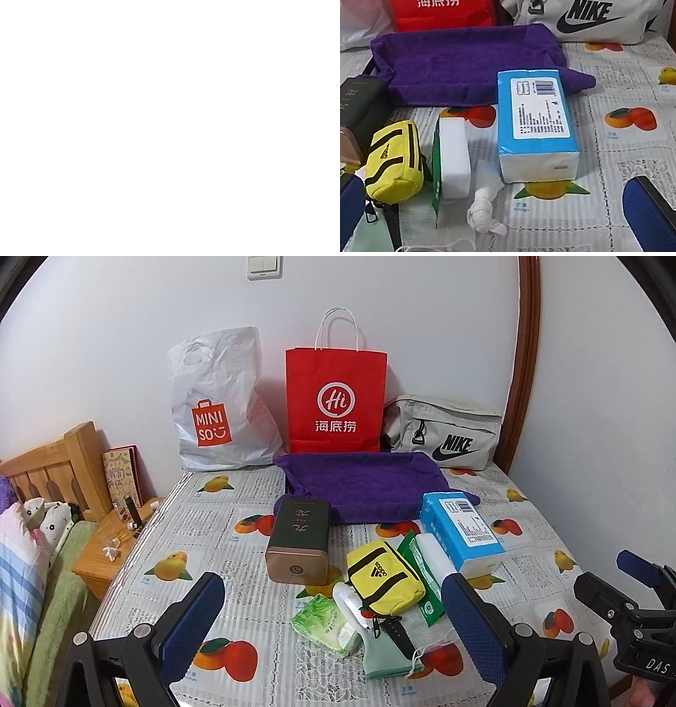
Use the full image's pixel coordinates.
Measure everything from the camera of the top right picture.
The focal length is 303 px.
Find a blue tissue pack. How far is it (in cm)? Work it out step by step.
Position in the image: (534, 126)
Edge pixels: (496, 127), (573, 126)
Apparent size = √((573 - 496)² + (127 - 126)²) = 77 px
Real size ≈ 9.0 cm
Depth = focal length × real size / apparent size = 303 × 9.0 / 77 = 35.4 cm
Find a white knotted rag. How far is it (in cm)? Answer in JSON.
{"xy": [483, 210], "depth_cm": 29.8}
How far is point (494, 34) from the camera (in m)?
0.623
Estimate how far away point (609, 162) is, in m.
0.364
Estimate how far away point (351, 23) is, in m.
0.604
